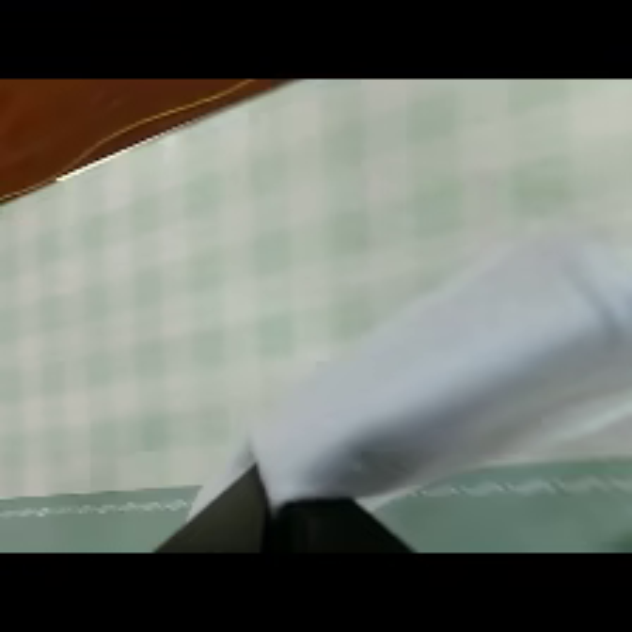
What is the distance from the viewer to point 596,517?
0.46m

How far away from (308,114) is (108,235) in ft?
0.84

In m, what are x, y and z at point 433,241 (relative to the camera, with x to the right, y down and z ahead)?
(0.128, -0.089, 0.521)

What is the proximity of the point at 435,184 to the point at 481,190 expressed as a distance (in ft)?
0.13

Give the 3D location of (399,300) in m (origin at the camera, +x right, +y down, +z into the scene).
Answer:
(0.102, -0.042, 0.530)

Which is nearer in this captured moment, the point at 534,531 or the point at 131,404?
the point at 534,531

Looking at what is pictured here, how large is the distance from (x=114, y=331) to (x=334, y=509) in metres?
0.58

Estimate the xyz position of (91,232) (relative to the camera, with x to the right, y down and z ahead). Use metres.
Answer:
(-0.201, -0.131, 0.712)

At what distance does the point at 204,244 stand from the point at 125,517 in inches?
11.95

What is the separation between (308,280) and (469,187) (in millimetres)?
158

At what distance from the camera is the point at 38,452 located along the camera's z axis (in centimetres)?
75.7

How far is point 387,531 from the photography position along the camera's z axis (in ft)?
0.47

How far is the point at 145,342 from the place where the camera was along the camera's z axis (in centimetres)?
67.6

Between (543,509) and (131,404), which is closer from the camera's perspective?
(543,509)

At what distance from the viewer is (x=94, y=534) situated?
0.72 meters

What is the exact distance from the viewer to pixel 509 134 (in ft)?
1.64

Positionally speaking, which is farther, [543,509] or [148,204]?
[148,204]

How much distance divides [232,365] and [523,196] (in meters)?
0.29

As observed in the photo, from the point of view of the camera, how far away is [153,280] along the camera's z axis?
67.4 centimetres

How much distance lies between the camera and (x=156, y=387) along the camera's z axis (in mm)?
664

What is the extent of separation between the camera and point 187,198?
64.9 centimetres
